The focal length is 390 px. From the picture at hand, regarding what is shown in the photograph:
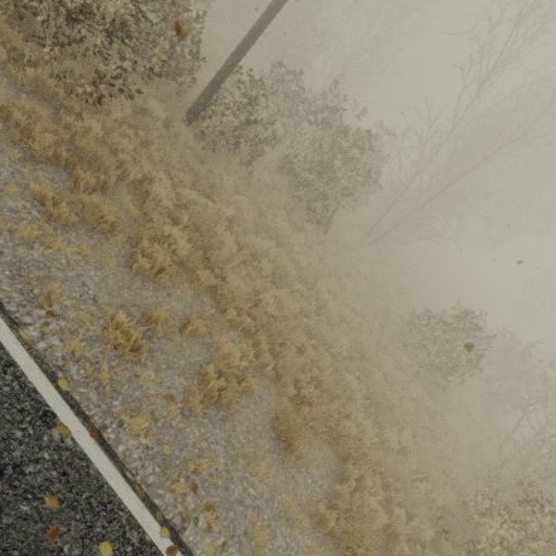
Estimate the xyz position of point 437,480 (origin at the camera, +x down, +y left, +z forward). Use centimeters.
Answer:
(496, -388, 910)

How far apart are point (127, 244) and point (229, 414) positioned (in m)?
3.29

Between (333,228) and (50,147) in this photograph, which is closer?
(50,147)

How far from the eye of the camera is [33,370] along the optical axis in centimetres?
395

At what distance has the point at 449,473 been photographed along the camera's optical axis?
33.7 feet

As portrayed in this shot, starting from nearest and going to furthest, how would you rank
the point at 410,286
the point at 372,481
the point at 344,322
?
1. the point at 372,481
2. the point at 344,322
3. the point at 410,286

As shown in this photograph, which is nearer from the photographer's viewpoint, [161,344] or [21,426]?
[21,426]

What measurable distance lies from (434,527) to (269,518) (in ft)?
17.0

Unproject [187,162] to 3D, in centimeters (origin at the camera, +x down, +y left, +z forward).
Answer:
(-285, 228, 994)

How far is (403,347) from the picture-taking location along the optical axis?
13.3 m

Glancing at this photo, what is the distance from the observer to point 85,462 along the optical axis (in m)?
3.74

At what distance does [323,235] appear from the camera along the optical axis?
13879 mm

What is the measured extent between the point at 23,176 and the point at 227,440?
4909 millimetres

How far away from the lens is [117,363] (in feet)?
16.1

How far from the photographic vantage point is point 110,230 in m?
6.38

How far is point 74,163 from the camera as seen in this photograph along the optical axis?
647 cm

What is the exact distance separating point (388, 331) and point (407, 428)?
417 centimetres

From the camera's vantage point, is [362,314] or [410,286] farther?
[410,286]

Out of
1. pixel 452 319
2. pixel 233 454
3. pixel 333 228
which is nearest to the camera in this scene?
pixel 233 454

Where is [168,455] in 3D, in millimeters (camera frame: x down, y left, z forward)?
(2233, 1376, 4602)

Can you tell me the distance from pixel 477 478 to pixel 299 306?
19.5ft

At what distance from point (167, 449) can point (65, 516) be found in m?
1.46

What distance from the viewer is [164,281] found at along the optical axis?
252 inches
